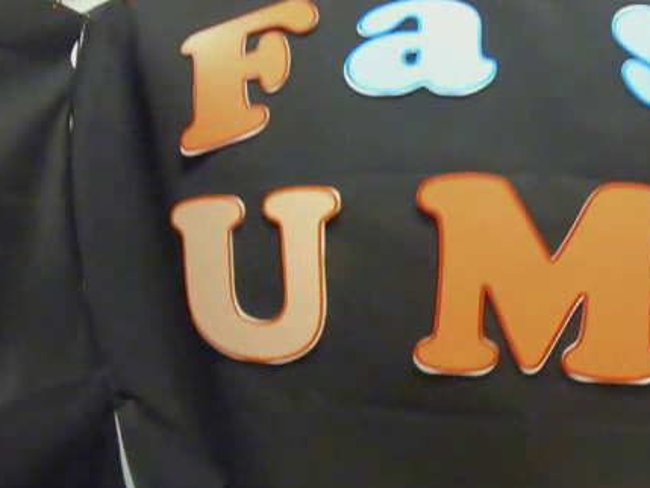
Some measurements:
**How much distance separates the camera from the point at <455, 226>?
A. 66.5 centimeters B. 21.1 centimeters C. 11.9 centimeters D. 37.5 centimeters**
A.

**Out of the point at <637, 296> and the point at <306, 340>, which is closer in?
A. the point at <637, 296> B. the point at <306, 340>**
A.

**Tell me if the point at <396, 203> is nearer to the camera than 38 centimeters.
A. Yes B. No**
B.

**How do the point at <43, 453> and the point at <106, 141> compare, which is closer to the camera?
A. the point at <106, 141> B. the point at <43, 453>**
B.

